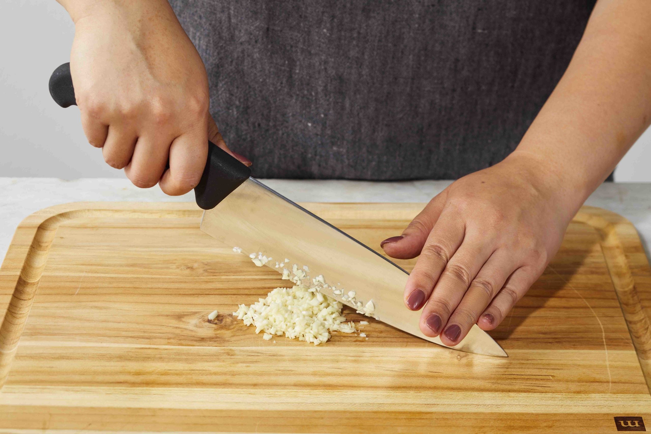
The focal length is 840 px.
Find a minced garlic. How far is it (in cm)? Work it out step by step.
Position in the image: (301, 307)
Endpoints: (239, 304), (372, 315)
Apparent size = sqrt((372 - 239)^2 + (315 - 304)^2) = 133 px
Actual size ≈ 8.2 cm
Distance = focal length * actual size / apparent size = 840 * 8.2 / 133 = 51.8 cm
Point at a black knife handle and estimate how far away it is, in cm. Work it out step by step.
Position in the image: (215, 164)
Endpoints: (49, 78), (239, 185)
Apparent size = sqrt((239 - 49)^2 + (185 - 78)^2) = 218 px
Actual size ≈ 12.5 cm
Distance = focal length * actual size / apparent size = 840 * 12.5 / 218 = 48.2 cm
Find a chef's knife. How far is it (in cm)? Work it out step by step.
Position in the image: (297, 239)
Endpoints: (49, 83), (505, 353)
Apparent size = sqrt((505 - 49)^2 + (353 - 83)^2) = 530 px
Actual size ≈ 32.0 cm
Distance = focal length * actual size / apparent size = 840 * 32.0 / 530 = 50.7 cm
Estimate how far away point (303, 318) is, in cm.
50.7
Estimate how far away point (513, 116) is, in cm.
64.6
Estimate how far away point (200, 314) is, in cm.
52.2
